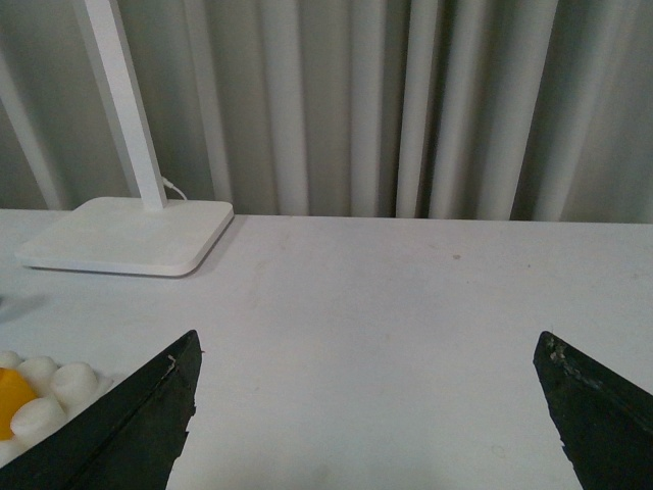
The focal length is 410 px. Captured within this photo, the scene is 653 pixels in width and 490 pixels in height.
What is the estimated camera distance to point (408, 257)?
44.6cm

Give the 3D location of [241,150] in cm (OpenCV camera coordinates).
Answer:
(-11.8, -13.7, 55.9)

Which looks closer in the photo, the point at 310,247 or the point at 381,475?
the point at 381,475

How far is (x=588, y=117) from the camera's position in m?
0.449

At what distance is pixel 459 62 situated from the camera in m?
0.445

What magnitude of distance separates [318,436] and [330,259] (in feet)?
0.701

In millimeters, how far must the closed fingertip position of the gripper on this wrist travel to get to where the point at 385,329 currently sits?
255

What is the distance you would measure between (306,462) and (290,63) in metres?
0.419

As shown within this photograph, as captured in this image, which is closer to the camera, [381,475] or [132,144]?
[381,475]

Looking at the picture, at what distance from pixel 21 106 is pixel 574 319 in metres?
0.699

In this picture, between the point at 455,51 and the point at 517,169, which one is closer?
the point at 455,51

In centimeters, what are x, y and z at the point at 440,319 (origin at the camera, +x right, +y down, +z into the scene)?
(10.0, 6.1, 35.8)

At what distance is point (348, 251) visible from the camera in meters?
0.460

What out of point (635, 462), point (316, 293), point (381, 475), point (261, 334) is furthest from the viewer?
point (316, 293)

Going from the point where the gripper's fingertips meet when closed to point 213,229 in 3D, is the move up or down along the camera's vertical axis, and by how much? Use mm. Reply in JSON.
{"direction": "up", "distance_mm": 47}

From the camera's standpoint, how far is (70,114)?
55.5 centimetres

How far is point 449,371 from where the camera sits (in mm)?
306

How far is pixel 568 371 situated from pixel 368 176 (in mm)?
465

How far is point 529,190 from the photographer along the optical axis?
53.0 cm

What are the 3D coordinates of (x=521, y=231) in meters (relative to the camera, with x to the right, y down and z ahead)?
(0.239, -0.023, 0.495)

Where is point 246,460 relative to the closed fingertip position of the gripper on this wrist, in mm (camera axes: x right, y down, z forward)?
(-58, 108, 149)

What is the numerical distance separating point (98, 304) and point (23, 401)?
138mm

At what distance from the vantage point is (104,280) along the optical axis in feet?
1.388

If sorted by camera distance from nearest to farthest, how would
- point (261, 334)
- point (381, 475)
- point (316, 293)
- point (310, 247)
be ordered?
point (381, 475) < point (261, 334) < point (316, 293) < point (310, 247)

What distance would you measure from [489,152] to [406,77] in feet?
0.453

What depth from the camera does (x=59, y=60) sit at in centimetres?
52.0

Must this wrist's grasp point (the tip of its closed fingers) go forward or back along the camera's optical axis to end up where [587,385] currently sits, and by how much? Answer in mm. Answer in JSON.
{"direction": "back", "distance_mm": 20}
